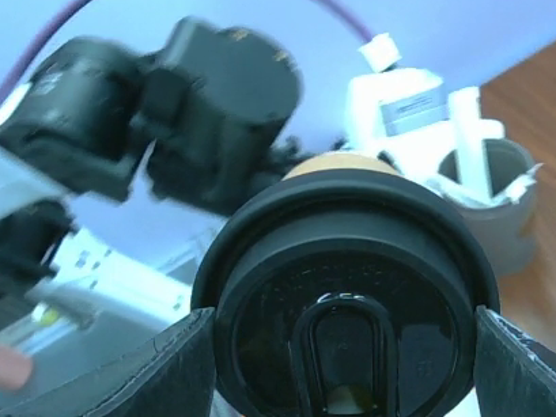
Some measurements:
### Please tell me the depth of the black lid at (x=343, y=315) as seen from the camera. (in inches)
Maybe 5.4 in.

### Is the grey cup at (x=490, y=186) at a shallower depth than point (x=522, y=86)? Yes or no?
yes

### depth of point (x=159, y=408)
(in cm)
Close to 9.3 cm.

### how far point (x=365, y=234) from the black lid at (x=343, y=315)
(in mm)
Straight line: 26 mm.

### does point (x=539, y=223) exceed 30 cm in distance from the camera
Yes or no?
yes

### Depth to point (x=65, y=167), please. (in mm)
Depth: 323 mm.

